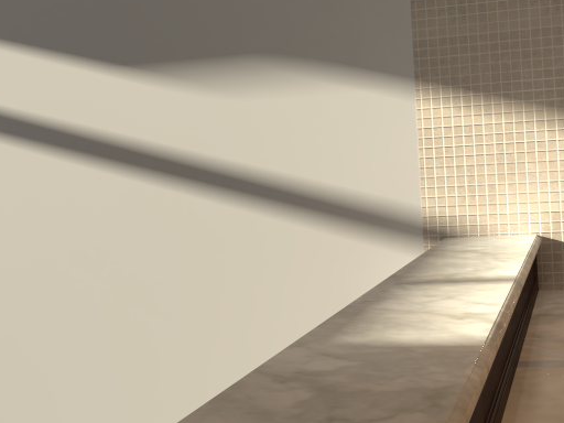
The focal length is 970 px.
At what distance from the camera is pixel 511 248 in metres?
2.82

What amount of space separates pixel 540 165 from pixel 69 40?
179cm

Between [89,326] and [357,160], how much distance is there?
122 centimetres

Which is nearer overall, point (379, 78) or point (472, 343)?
point (472, 343)

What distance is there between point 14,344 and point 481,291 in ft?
7.76

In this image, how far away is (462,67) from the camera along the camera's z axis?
3.24m

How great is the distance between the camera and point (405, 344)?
1481 millimetres

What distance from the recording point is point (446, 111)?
3.27 meters

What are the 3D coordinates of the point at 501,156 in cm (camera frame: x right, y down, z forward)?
(73, -18, 323)

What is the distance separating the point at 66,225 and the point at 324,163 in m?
1.05

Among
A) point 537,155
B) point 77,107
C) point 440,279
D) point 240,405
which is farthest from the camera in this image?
point 77,107

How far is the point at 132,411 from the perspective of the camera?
3.69m

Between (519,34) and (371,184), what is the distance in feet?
2.29

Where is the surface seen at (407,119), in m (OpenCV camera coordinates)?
(0.43, -0.31, 3.31)

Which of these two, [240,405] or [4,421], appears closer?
[240,405]

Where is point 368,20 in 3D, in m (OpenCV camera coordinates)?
(0.30, -0.66, 3.33)

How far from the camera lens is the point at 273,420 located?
1.09 m

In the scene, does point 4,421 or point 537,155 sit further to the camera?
point 4,421

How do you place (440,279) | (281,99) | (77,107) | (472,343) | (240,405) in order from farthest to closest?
(77,107)
(281,99)
(440,279)
(472,343)
(240,405)

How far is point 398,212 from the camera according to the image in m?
3.34

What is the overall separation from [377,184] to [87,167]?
111 cm

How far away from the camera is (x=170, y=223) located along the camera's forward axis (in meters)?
3.59

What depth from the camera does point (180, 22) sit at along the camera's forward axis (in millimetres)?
3529
